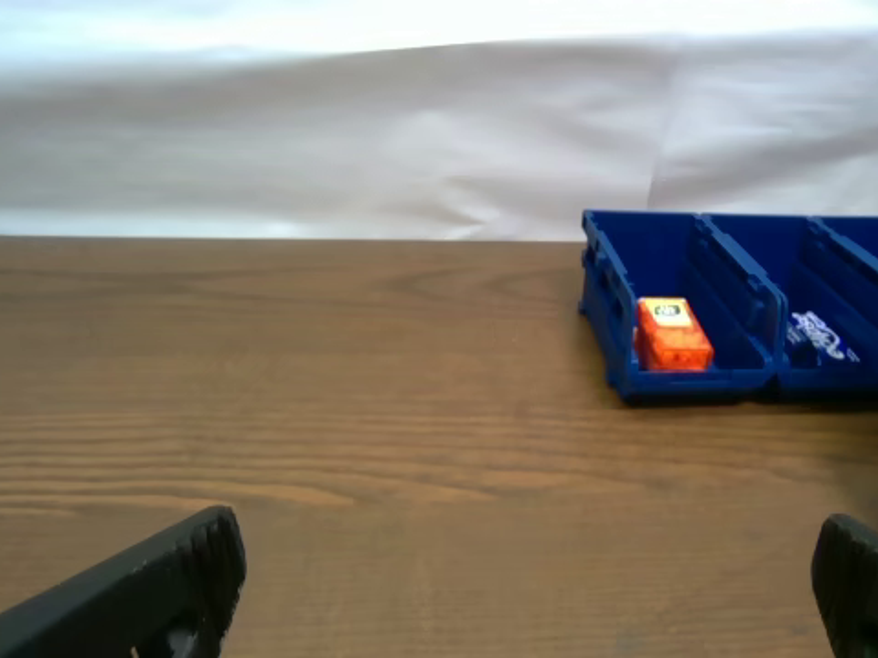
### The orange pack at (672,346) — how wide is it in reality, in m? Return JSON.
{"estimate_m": 0.044}

